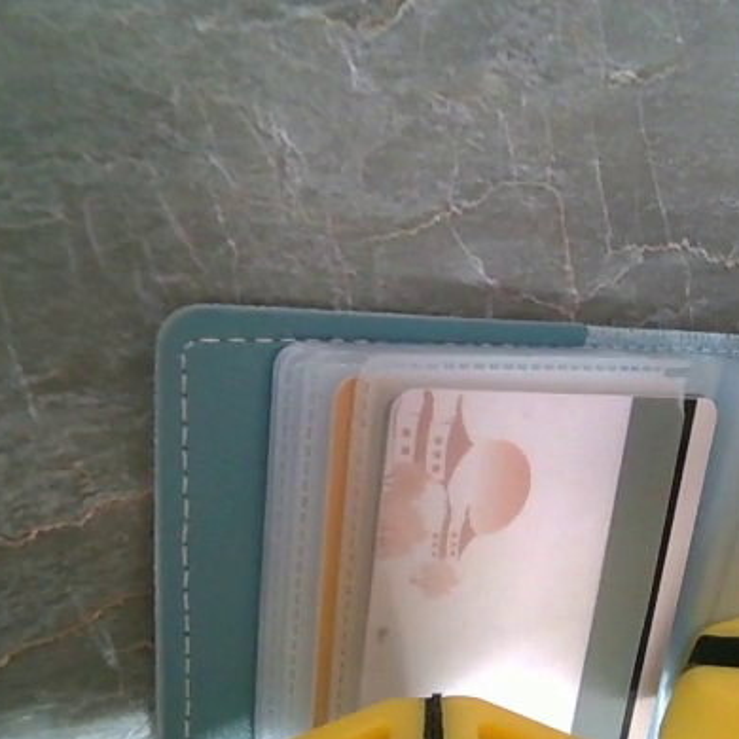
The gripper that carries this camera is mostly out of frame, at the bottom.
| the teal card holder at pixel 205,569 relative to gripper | Left by 29 millimeters, up by 18 millimeters, forward by 9 millimeters |
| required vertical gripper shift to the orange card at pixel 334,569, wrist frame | Up by 17 millimeters |
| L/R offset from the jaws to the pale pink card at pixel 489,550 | Right by 8 millimeters |
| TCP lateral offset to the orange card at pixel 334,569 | Left by 13 millimeters |
